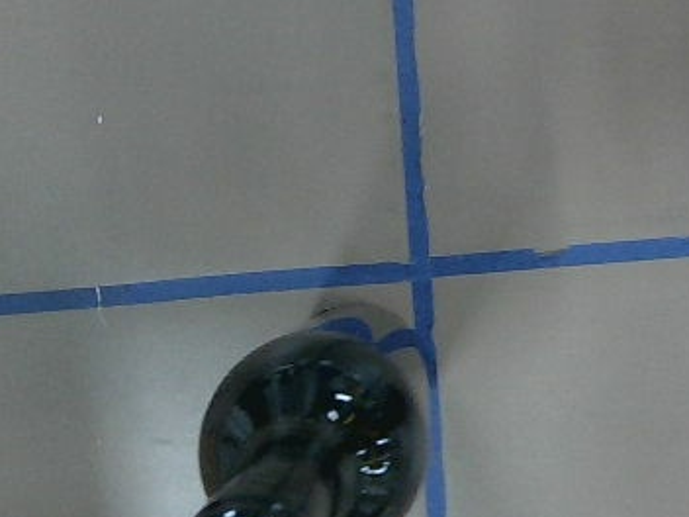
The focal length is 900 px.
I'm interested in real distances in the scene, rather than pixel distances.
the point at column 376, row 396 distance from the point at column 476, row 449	17 centimetres
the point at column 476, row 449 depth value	43 centimetres
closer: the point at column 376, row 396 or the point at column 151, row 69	the point at column 376, row 396
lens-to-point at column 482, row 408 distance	43 centimetres
